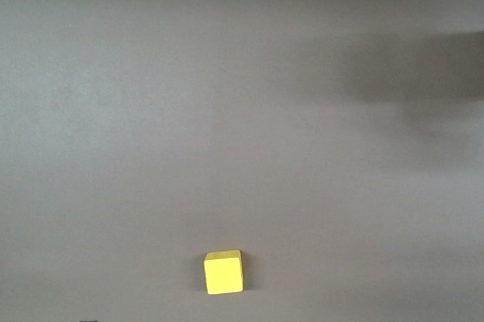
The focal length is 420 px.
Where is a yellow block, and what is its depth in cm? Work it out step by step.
Location: (223, 272)
Edges: (205, 274), (243, 271)
Size in pixels = √((243 - 205)² + (274 - 271)²) = 38 px
Real size ≈ 5.4 cm
Distance = focal length · real size / size in pixels = 420 · 5.4 / 38 = 59.7 cm
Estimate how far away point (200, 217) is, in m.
0.62
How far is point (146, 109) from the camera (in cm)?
61.1
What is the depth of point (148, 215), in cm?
62.4
